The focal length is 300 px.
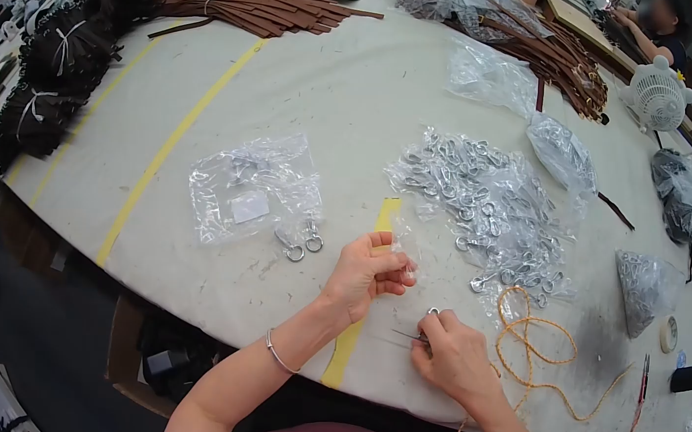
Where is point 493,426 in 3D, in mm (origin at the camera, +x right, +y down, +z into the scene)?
(162, 223, 238)

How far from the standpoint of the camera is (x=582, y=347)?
0.34 metres

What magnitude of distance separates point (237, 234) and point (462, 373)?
1.030 ft

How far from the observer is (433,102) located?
49.7 centimetres

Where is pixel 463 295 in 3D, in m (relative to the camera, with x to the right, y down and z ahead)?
(0.156, 0.103, 0.368)

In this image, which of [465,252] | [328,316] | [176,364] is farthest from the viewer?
[176,364]

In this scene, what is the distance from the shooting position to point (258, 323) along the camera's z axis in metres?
0.34

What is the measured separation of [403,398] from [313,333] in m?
0.15

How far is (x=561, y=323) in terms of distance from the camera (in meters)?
0.36

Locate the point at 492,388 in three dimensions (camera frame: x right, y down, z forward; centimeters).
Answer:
(15.6, 17.9, 25.5)

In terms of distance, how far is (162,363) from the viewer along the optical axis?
56.8cm

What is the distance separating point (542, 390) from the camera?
313 millimetres

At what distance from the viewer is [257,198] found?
1.311ft

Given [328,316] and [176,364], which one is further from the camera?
[176,364]

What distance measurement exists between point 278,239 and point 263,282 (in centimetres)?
5.8

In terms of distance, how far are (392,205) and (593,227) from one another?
410mm

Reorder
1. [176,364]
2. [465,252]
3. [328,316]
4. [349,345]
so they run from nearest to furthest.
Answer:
[328,316] < [349,345] < [465,252] < [176,364]

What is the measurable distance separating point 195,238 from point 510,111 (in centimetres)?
58.3

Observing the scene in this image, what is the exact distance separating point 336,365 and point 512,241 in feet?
0.96

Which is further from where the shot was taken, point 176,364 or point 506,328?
point 176,364

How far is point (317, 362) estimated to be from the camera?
0.33 metres

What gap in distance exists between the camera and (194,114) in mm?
462
